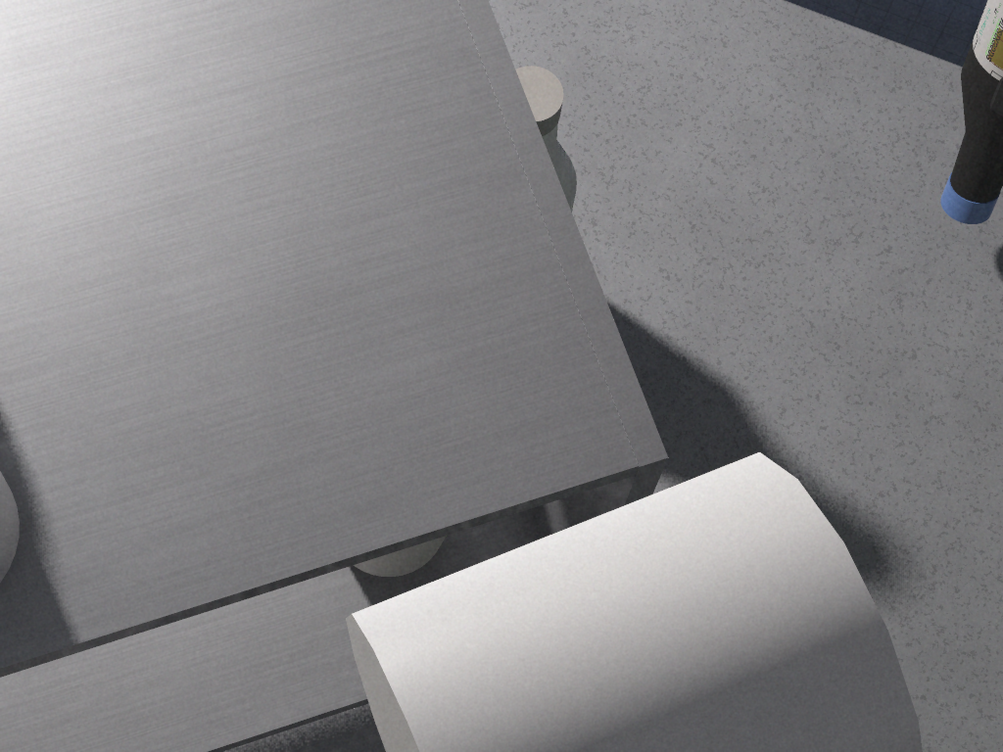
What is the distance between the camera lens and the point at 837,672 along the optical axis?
418mm

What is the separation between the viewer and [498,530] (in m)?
0.882

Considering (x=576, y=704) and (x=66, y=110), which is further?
(x=66, y=110)

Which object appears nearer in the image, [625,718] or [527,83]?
[625,718]

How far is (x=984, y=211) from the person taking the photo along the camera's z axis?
3.774 feet

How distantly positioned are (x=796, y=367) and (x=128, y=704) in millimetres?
481

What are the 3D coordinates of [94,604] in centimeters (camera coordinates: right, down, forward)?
(-12.7, 7.1, 63.3)

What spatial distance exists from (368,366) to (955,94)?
680 mm

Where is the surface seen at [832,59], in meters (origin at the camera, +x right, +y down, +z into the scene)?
(0.203, -0.194, 1.245)

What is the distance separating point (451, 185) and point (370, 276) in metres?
0.044

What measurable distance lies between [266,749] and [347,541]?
449 mm

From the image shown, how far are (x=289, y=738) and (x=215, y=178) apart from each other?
0.459 metres

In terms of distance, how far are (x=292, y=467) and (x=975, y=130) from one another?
0.578 m

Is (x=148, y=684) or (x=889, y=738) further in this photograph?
(x=148, y=684)

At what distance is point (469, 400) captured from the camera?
0.665 m

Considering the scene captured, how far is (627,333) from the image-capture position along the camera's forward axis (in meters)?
1.172

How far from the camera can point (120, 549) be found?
2.100 feet

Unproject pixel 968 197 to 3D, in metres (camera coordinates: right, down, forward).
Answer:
(0.263, -0.101, 1.143)

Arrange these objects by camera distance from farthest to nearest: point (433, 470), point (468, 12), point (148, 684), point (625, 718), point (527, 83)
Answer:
point (527, 83)
point (148, 684)
point (468, 12)
point (433, 470)
point (625, 718)

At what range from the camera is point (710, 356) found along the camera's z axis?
117.0 cm

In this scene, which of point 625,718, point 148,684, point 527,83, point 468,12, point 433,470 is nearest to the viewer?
point 625,718

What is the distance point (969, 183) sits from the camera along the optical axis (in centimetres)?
113.6

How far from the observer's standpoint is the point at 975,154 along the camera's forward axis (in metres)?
1.120
